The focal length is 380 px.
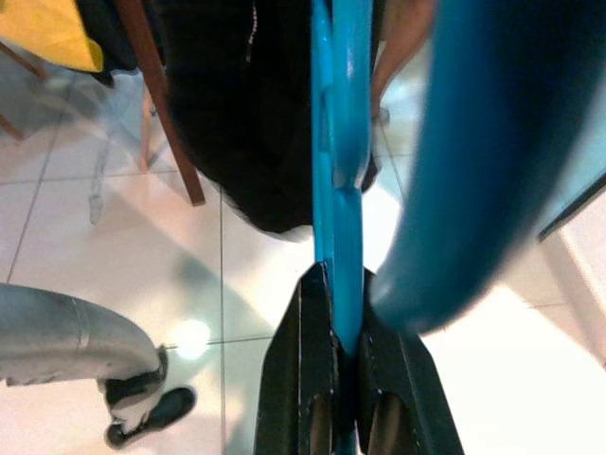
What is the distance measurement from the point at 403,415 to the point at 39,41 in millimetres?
765

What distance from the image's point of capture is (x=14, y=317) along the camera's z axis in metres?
0.349

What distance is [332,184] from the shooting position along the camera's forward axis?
7.2 centimetres

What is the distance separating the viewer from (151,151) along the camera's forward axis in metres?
1.264

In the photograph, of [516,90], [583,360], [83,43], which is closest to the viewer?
[516,90]

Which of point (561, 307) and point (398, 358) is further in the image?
point (561, 307)

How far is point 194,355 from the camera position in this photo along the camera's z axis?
0.898 metres

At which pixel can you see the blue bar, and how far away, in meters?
[338, 179], 0.070 meters

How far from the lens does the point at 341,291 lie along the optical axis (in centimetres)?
7.2

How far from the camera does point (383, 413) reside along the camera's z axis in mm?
64

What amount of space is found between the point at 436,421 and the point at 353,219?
36mm

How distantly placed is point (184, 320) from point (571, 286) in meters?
1.016

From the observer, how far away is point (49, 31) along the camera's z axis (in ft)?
1.957

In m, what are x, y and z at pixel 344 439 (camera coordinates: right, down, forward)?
(0.008, 0.041, 0.072)

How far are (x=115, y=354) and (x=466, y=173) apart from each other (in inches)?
19.66

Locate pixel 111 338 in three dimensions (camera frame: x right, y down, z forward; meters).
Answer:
(-0.225, 0.136, 0.445)

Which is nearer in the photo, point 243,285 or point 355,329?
point 355,329

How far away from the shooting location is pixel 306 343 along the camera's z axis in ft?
0.232
